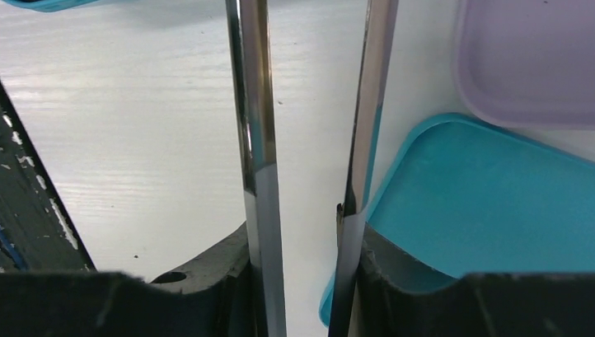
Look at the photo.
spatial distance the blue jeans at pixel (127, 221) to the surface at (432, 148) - No blue jeans in this image
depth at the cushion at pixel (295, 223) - Not in view
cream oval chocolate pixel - Not in this picture
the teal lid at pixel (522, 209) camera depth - 20 centimetres
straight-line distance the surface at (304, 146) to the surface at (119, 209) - 15 centimetres
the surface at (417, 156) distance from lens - 20 centimetres
